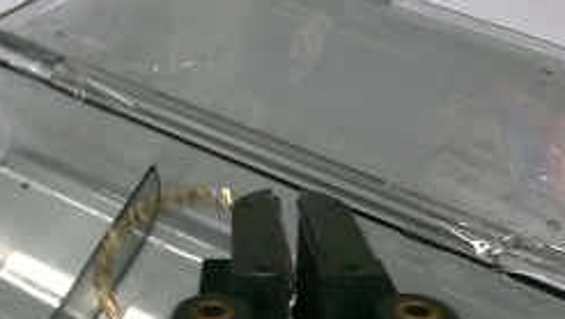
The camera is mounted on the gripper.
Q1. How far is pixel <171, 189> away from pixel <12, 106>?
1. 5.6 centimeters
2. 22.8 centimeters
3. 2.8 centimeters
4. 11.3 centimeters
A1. 1. 5.6 centimeters

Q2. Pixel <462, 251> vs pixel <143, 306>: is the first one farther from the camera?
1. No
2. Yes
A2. 1. No

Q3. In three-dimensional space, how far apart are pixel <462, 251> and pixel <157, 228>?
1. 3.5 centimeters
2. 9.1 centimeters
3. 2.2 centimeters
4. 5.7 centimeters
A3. 2. 9.1 centimeters

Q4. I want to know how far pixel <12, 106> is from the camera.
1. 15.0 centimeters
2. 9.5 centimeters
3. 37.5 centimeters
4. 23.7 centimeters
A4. 1. 15.0 centimeters

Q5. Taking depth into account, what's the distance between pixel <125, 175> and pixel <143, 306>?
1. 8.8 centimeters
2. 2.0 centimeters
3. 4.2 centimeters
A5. 3. 4.2 centimeters

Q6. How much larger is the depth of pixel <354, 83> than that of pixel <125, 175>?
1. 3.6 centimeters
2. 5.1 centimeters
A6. 1. 3.6 centimeters

